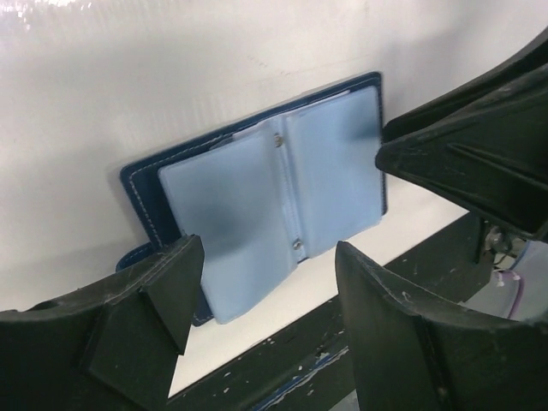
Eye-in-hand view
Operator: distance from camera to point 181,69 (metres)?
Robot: Point 181,69 sits about 0.145 metres away.
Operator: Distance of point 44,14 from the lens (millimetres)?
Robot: 115 millimetres or so.
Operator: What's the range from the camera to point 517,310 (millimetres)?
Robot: The camera is 527 millimetres from point 517,310.
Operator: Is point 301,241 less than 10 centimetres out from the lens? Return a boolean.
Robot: False
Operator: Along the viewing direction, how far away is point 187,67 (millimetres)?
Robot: Point 187,67 sits about 146 millimetres away.
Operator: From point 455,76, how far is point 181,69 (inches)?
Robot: Around 8.1 inches.
